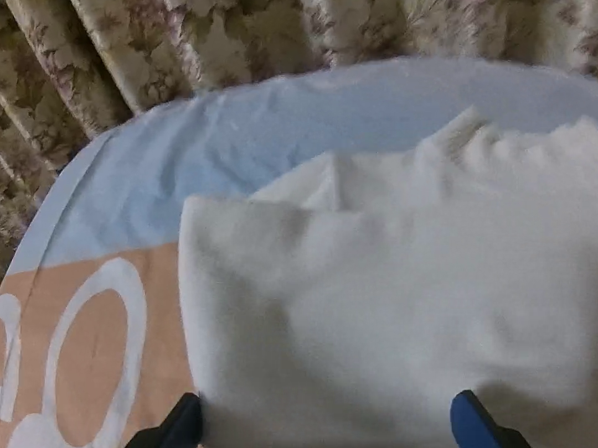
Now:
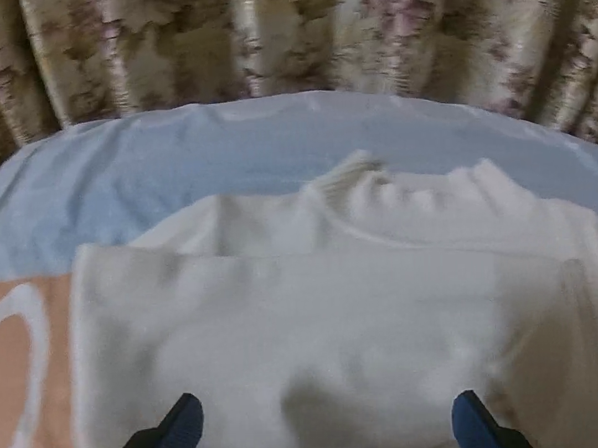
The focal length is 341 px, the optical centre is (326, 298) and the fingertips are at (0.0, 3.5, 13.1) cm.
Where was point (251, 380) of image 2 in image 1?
[396, 337]
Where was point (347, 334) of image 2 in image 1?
[490, 288]
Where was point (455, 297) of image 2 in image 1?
[588, 250]
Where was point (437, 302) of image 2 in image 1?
[574, 254]
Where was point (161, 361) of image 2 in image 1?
[293, 319]
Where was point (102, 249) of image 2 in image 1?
[212, 202]
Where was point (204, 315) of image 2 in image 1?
[337, 270]
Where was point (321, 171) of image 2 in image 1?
[431, 131]
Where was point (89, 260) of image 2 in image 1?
[198, 213]
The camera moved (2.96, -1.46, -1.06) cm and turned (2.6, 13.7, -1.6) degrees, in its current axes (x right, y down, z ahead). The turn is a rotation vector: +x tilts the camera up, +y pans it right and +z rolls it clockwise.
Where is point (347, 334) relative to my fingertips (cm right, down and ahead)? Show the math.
Match in image 1: (490, 288)
Lens distortion: too large to triangulate
Estimated depth ≈ 16.7 cm
Right of the camera = (x - centre x) · depth / focal length = (347 - 326) · 16.7 / 341 = 1.0 cm
Down from the camera = (y - centre y) · depth / focal length = (334 - 298) · 16.7 / 341 = 1.8 cm
From the fingertips = (right, down, depth) - fingertips = (1.0, 1.8, 16.7) - (0.0, 3.5, 13.1) = (1.0, -1.7, 3.6) cm
Between the fingers? no
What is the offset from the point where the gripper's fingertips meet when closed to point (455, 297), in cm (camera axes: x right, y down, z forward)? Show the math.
Match in image 1: (588, 250)
Lens distortion: too large to triangulate
Estimated depth ≈ 18.5 cm
Right of the camera ≈ 7.4 cm
Down from the camera ≈ -0.1 cm
From the fingertips = (right, down, depth) - fingertips = (7.4, -0.1, 18.5) - (0.0, 3.5, 13.1) = (7.4, -3.6, 5.4) cm
Between the fingers? no
